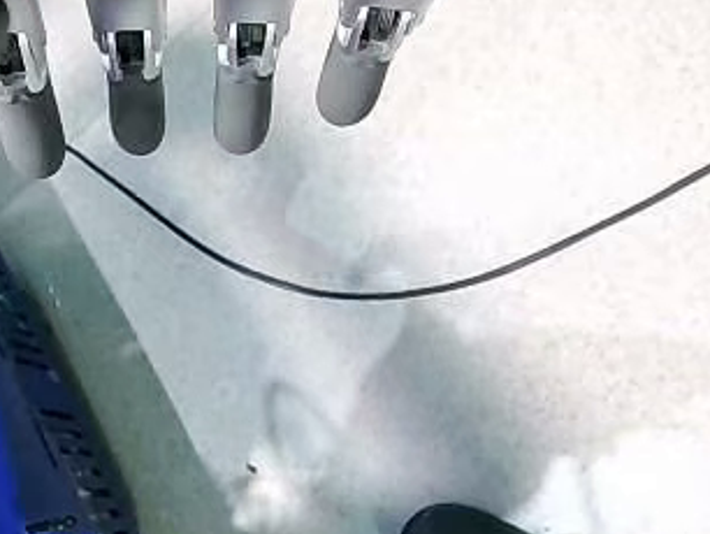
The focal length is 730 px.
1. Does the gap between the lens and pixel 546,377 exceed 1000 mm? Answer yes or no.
no
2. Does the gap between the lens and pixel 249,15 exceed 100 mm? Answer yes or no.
yes
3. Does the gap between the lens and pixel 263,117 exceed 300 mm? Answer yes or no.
no
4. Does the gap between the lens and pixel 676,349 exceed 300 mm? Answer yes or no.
yes
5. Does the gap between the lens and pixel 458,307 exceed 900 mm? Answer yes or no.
no
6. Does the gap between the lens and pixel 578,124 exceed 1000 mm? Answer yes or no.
no
